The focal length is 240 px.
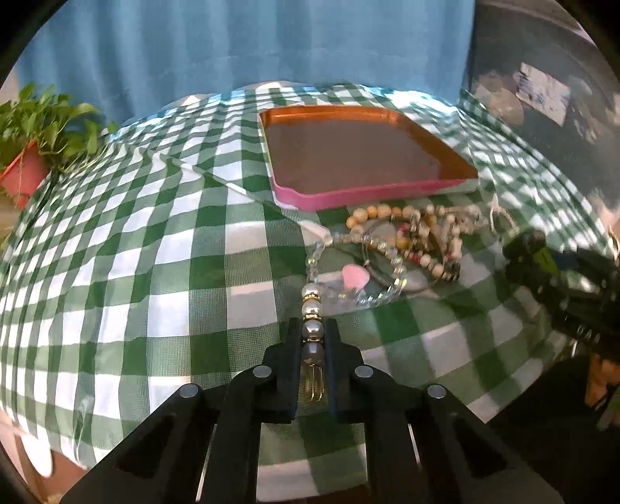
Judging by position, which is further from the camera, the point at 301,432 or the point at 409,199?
the point at 409,199

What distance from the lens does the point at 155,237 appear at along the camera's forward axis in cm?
17.7

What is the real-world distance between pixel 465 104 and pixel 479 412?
2.576ft

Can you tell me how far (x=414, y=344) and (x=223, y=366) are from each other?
11.5 centimetres

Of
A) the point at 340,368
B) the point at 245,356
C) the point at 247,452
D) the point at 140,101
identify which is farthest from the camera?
the point at 140,101

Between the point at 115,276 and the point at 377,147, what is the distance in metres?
0.337

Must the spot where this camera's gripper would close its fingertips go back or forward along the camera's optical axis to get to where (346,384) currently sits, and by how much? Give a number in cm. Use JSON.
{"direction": "back", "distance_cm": 5.5}

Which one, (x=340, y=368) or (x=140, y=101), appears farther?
(x=140, y=101)

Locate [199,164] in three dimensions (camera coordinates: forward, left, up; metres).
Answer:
(0.245, 0.133, 0.116)

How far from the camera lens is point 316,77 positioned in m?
0.421

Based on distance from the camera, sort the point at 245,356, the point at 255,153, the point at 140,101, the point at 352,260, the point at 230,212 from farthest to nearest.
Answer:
the point at 140,101 → the point at 255,153 → the point at 230,212 → the point at 352,260 → the point at 245,356

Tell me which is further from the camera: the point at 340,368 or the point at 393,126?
the point at 393,126

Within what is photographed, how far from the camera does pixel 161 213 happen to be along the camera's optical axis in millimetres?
197

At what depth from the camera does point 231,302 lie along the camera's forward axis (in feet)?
0.477

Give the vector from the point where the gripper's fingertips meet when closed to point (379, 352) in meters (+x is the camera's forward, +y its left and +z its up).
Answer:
(-0.002, -0.041, -0.018)

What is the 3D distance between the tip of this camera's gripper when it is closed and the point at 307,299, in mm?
14

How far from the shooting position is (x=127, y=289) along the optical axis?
0.480ft

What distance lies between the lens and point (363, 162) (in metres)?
0.258

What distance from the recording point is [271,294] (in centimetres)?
15.1

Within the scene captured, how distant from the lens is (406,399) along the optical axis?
66 mm

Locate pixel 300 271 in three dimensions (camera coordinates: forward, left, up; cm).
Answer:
(16.2, 0.7, -0.7)

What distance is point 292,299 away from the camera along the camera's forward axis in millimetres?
149

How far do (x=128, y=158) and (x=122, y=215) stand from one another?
0.588 ft

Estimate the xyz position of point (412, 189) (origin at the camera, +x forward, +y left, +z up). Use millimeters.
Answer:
(206, -97, 69)

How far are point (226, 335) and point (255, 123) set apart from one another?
32.3 cm

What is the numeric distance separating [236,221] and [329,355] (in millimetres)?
137

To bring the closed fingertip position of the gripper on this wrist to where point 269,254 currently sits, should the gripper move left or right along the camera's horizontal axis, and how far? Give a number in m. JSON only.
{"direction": "left", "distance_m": 0.029}
